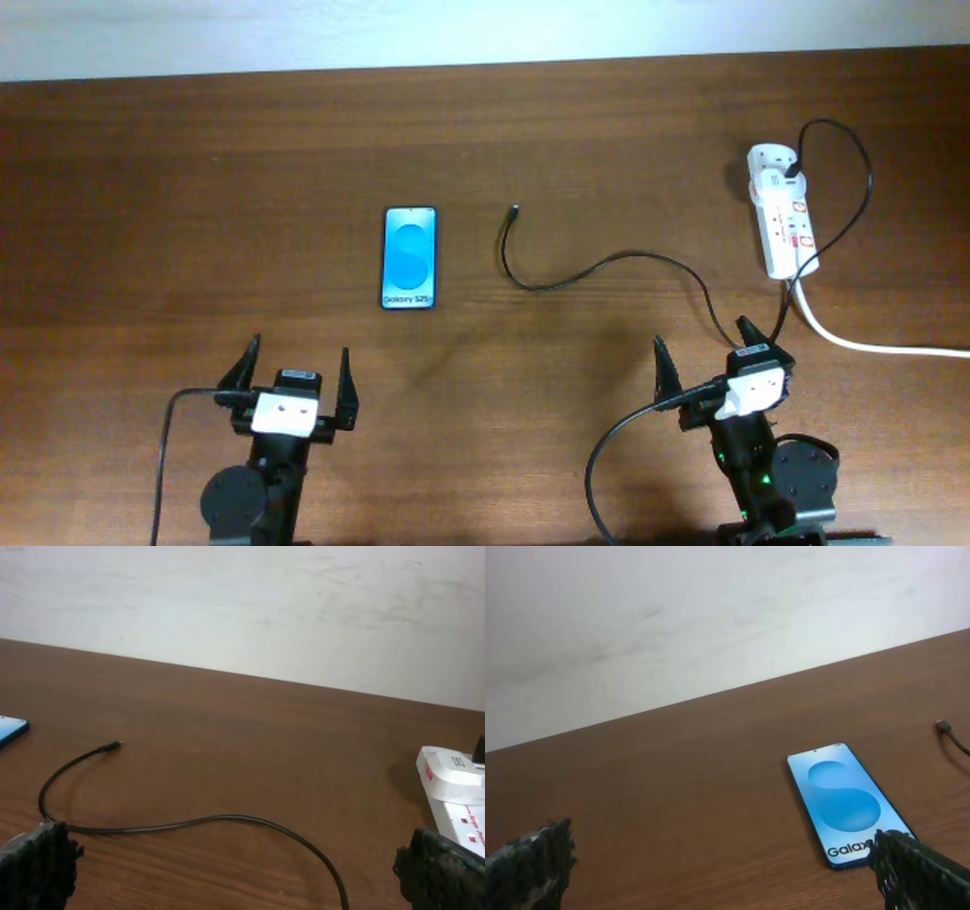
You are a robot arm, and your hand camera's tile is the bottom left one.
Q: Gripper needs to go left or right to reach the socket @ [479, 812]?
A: Right.
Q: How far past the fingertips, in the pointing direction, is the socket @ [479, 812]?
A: About 18.6 centimetres.
